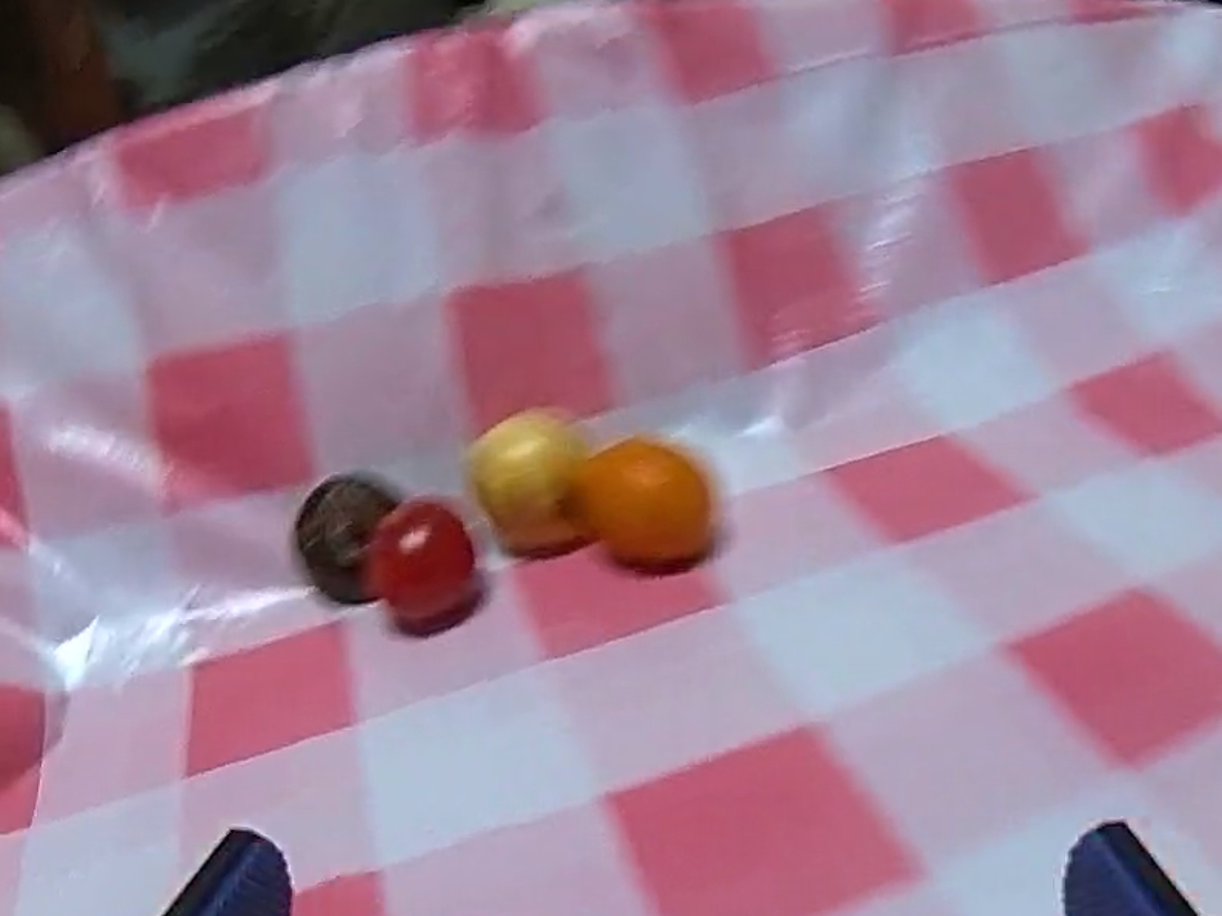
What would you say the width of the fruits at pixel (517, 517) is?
35 millimeters
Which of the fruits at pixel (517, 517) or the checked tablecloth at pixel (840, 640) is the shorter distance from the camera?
the checked tablecloth
